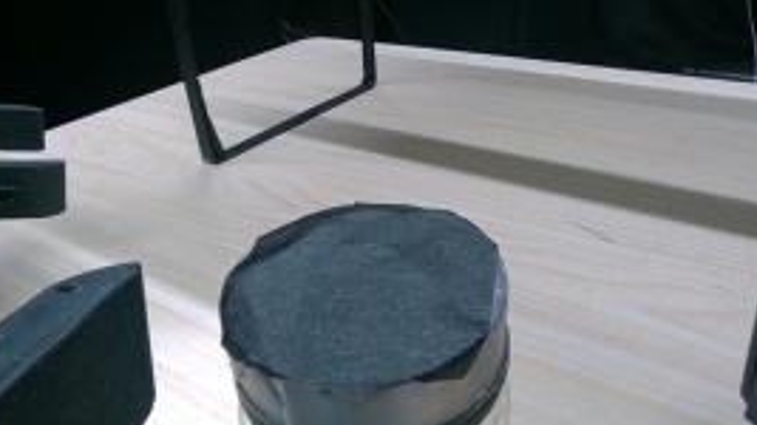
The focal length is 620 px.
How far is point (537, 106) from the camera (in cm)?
50.4
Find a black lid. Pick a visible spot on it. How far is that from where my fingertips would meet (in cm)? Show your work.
Where the fingertips would meet: pixel (435, 278), depth ≈ 11.2 cm
Black lid: pixel (364, 338), depth ≈ 10.5 cm
Forward = object depth - fingertip depth = 10.5 - 11.2 = -0.7 cm
Right of the fingertips ≈ -1.3 cm
Down from the fingertips ≈ 1.0 cm
Total distance = √(forward² + right² + down²) = √((-0.7)² + (-1.3)² + 1.0²) = 1.8 cm
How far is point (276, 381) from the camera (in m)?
0.10
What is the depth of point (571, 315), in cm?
27.1
